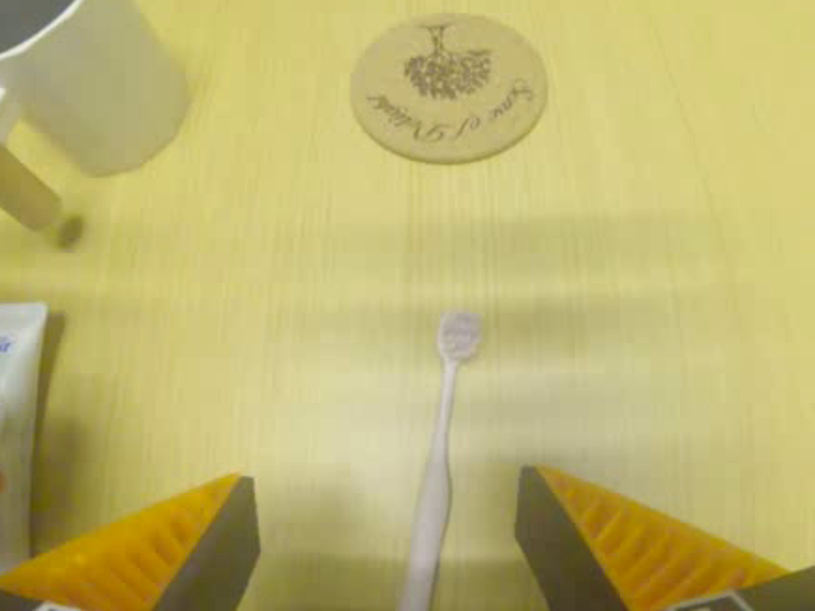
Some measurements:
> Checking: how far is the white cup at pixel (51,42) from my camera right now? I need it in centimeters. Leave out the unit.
19.9
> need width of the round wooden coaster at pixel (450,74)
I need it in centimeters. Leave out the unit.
9.4
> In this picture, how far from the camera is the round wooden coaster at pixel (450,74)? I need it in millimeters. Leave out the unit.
285
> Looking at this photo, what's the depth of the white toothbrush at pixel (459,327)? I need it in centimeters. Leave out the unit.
23.2
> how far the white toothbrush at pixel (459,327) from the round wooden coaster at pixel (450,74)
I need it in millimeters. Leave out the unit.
140
